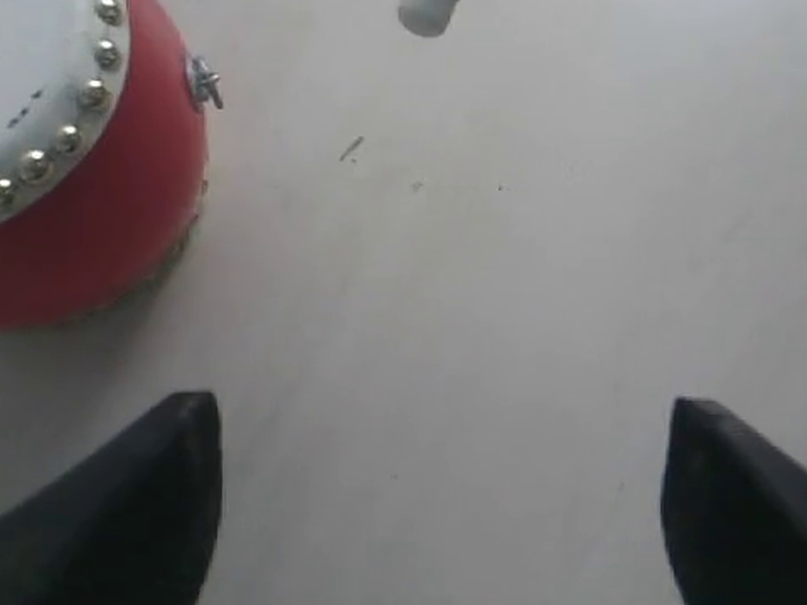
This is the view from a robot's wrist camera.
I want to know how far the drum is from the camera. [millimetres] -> 230 millimeters.
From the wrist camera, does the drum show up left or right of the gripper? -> Left.
